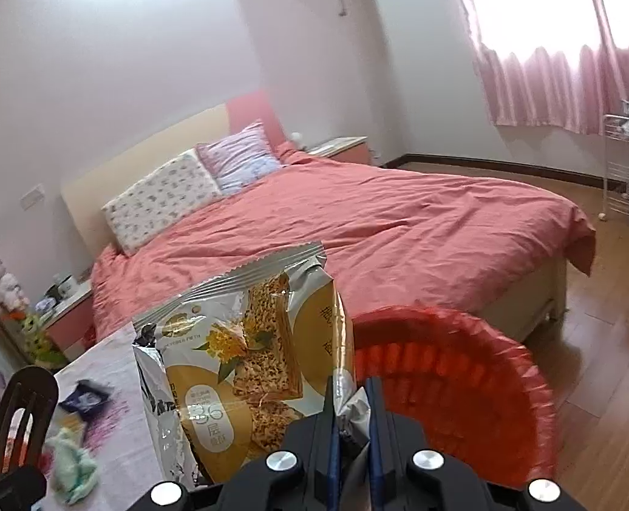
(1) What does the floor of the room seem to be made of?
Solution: It seems to be made of wood or wood-look laminate.
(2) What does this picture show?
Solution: A robot gripper holds a shiny snack packet in a bedroom, with a made-up bed, a tub and a small table in view.
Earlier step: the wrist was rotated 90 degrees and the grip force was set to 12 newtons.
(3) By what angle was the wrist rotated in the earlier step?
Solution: 90 degrees
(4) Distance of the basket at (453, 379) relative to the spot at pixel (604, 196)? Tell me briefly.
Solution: Close to 73.2 in.
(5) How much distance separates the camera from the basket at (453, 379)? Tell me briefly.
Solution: Depth: 12.3 in.
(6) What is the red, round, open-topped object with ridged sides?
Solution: A plastic basket or tub
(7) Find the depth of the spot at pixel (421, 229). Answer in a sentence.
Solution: That's 39.4 in.
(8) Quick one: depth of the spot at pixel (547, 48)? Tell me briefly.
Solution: 62.4 in, roughly.
